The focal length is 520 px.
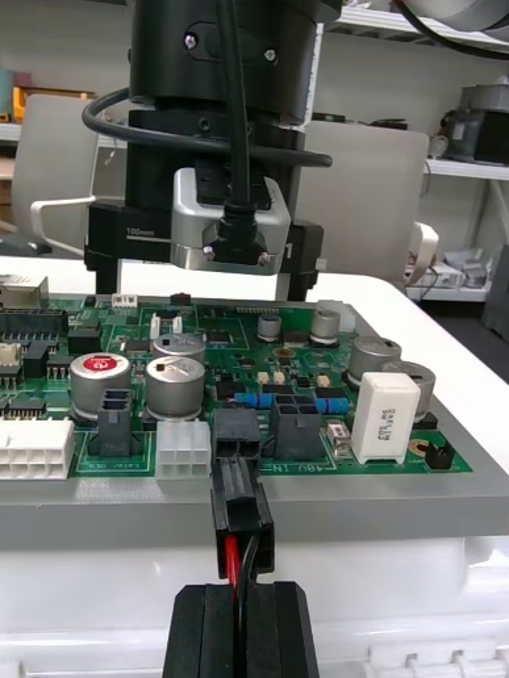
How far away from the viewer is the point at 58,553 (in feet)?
0.435

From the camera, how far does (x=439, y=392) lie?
53.6 cm

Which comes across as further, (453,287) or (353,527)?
(453,287)

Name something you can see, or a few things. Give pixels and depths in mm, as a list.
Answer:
- small black plug (242, 509): 114 mm
- white multi-pin connector (8, 448): 124 mm

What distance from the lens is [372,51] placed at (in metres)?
2.699

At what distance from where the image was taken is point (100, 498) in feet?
0.403

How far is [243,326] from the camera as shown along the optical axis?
241mm

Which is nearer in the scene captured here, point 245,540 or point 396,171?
point 245,540

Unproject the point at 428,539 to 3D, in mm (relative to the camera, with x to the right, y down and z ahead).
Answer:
(49, 57, 143)

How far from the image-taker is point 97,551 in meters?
0.133

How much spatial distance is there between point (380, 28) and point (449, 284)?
4.244 feet

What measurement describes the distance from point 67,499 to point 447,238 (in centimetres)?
329.9

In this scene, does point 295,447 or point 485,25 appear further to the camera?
point 485,25

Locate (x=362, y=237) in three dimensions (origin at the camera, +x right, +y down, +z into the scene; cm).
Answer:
(37.0, -34.9, 179.4)

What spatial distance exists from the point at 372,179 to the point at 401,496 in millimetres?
1777

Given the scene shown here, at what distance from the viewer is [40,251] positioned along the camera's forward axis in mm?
1681

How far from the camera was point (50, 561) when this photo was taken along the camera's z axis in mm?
133
